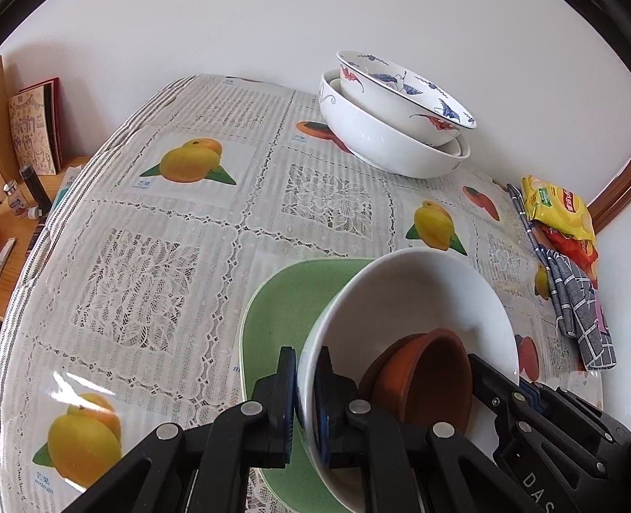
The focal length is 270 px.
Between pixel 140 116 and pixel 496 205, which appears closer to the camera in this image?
pixel 140 116

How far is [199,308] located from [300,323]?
6.6 centimetres

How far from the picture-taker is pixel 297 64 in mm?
336

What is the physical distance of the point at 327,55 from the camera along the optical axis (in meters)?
0.324

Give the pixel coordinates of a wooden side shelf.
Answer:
[11,239]

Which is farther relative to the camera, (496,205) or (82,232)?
(496,205)

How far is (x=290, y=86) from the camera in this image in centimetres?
36.6

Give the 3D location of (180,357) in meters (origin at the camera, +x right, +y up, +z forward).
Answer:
(-0.078, -0.058, 0.136)

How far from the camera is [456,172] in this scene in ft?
1.259

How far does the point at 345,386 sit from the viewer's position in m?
0.087

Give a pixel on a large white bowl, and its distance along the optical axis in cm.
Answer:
(387, 147), 24.3 cm

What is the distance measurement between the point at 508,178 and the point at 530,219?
11.6 cm

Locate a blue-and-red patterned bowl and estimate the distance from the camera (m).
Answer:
[396, 98], 0.215 m

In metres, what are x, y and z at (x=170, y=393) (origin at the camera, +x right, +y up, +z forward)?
(-0.082, -0.075, 0.123)

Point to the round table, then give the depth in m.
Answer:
(175, 244), 0.174 m

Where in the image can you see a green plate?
(281, 306)

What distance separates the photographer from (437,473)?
1.94 inches

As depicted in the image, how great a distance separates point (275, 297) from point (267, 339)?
0.086ft

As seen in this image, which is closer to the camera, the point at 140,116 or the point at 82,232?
the point at 82,232

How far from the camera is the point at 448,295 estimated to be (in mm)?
133

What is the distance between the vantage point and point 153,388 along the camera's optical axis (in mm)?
121

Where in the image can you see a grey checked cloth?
(582,315)

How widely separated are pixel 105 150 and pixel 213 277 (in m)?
0.199
